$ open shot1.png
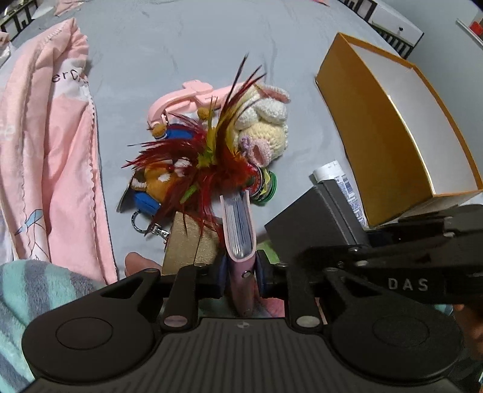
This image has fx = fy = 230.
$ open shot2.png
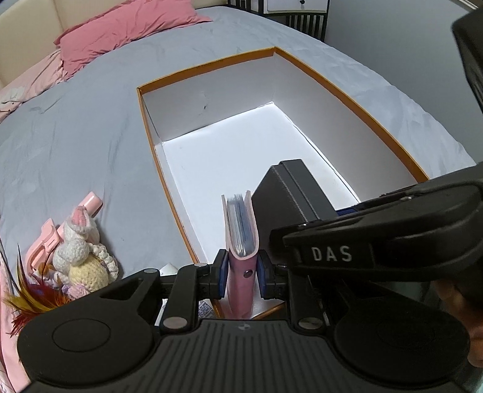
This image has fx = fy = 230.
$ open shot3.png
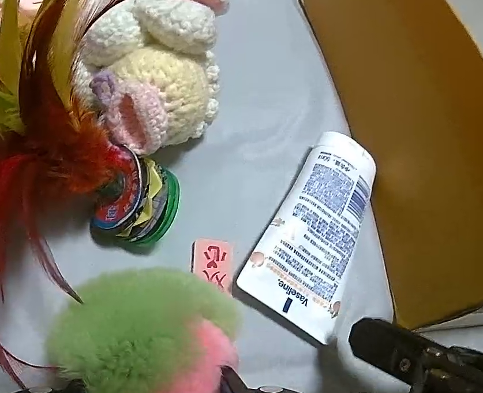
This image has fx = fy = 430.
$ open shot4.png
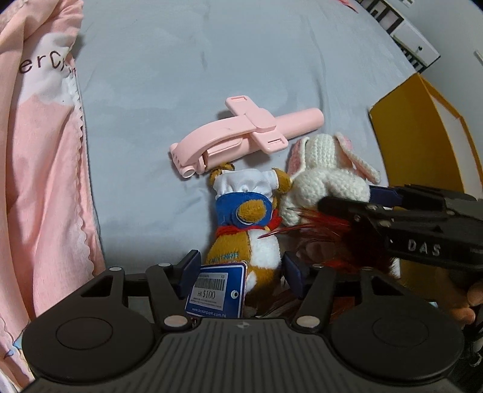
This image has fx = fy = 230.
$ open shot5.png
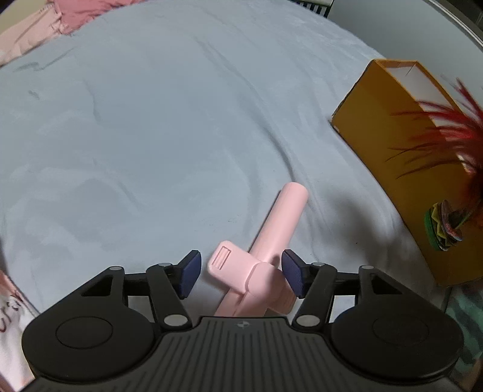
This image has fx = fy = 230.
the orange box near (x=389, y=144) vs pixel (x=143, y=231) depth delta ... 1.2 inches
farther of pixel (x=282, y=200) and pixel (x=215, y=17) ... pixel (x=215, y=17)
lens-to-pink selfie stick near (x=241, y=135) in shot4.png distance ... 6.8 inches
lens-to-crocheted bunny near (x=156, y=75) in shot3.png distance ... 6.7 inches
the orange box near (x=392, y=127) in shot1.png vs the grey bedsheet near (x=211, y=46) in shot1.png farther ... the grey bedsheet
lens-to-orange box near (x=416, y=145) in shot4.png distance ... 8.2 inches
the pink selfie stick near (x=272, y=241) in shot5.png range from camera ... 6.4 inches
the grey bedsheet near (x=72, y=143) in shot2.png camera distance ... 14.5 inches
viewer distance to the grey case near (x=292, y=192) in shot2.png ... 6.6 inches
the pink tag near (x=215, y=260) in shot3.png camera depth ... 7.6 inches
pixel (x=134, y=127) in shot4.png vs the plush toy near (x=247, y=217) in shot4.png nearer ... the plush toy near (x=247, y=217) in shot4.png
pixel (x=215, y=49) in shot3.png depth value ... 10.5 inches
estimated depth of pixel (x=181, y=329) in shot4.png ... 2.3 inches
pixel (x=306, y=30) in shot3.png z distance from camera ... 12.6 inches
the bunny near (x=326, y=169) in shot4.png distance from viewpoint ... 6.8 inches
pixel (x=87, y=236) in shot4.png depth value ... 5.3 inches
